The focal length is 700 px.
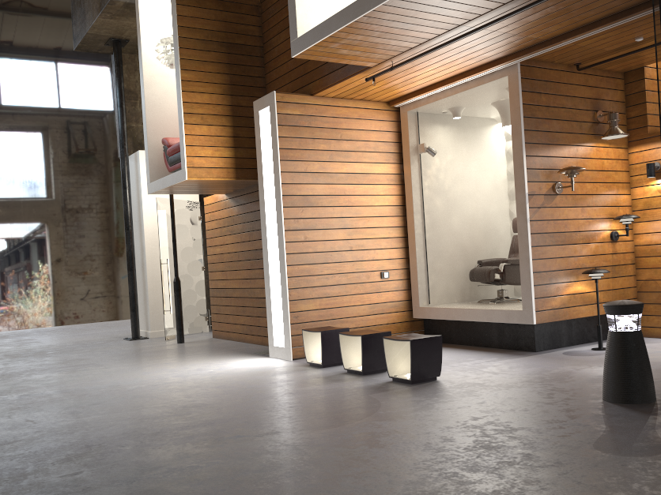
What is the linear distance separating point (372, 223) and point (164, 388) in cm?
333

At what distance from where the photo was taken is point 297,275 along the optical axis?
8055 mm

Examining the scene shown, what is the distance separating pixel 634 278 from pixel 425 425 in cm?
465

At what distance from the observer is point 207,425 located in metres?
4.91

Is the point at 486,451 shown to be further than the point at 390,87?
No

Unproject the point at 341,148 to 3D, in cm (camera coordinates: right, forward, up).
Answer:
(13, 845, 120)

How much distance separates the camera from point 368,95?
8450 mm

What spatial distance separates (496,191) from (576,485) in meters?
6.73

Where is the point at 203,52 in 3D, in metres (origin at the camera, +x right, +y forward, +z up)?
(-1.59, 8.88, 2.44)

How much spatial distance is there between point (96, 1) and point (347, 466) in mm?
9489

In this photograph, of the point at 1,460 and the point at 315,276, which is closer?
the point at 1,460

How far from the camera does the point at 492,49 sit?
683 centimetres

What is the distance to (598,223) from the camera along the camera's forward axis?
7716 millimetres

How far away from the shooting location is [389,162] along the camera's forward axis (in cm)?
881

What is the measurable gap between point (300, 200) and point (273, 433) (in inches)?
157

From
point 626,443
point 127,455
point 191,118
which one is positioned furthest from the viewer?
point 191,118

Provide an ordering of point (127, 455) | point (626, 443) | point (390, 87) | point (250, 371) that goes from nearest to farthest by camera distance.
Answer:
point (626, 443) → point (127, 455) → point (250, 371) → point (390, 87)

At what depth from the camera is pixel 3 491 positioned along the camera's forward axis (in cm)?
366

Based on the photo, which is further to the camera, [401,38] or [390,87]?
[390,87]

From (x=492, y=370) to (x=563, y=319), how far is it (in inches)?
55.8

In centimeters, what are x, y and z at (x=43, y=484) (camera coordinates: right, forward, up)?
(-153, 374, -127)

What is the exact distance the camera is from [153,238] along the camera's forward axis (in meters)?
12.1

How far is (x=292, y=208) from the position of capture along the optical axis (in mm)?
8070
